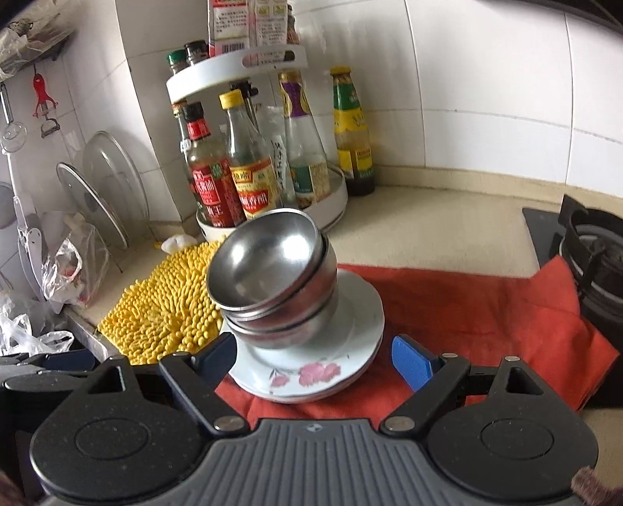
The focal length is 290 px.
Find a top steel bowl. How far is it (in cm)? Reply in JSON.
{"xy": [271, 255], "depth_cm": 26.1}
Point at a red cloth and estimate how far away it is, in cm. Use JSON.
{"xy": [483, 318], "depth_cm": 28.1}
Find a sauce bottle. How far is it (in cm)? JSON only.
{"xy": [351, 127], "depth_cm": 48.9}
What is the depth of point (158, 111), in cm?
45.7
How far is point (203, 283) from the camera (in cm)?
40.8
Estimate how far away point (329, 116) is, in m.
0.57
